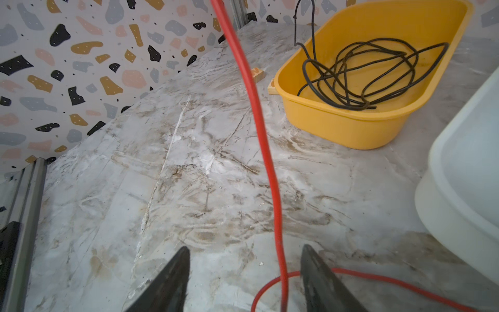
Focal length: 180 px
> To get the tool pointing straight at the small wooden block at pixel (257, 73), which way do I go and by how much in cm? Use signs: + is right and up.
2.9, 6.4
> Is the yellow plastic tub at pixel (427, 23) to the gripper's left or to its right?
right
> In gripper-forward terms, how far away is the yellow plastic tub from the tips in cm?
24.1
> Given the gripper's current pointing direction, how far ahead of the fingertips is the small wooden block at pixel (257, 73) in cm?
33.2
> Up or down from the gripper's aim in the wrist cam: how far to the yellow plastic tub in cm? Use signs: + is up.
13.1
